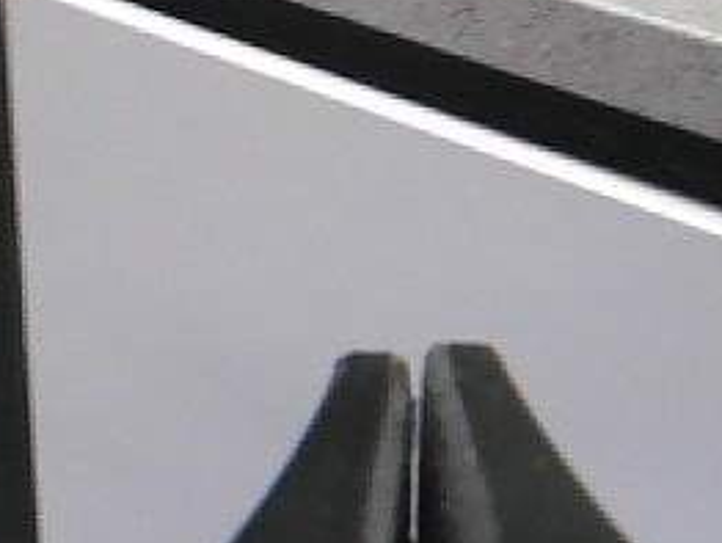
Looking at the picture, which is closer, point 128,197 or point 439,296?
point 439,296

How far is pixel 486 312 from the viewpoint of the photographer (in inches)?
22.76

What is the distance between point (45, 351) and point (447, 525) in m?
0.695

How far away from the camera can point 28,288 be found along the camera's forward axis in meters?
0.758

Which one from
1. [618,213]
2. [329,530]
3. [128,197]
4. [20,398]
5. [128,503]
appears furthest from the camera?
[20,398]

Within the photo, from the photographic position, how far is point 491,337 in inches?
22.92

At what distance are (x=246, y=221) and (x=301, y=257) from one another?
0.109ft

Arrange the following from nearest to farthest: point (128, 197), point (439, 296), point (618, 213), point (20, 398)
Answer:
point (618, 213), point (439, 296), point (128, 197), point (20, 398)

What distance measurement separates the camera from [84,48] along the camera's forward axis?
2.143 ft

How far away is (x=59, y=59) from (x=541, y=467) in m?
0.603

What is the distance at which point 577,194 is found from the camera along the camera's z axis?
526mm

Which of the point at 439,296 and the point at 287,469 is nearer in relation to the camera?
the point at 287,469

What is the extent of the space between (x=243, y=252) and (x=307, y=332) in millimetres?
48

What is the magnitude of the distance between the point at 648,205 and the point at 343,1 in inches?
6.07

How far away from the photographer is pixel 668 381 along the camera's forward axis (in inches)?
21.23

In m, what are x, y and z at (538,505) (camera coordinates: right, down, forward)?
(0.012, 0.015, 0.093)

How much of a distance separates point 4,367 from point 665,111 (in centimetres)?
55.9

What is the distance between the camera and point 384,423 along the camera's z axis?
104mm

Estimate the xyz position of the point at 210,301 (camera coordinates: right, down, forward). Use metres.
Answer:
(-0.074, 0.014, 0.677)

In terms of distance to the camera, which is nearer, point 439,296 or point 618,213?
point 618,213

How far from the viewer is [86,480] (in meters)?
0.801

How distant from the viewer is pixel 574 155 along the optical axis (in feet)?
1.778

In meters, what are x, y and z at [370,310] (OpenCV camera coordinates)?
(0.004, 0.017, 0.617)
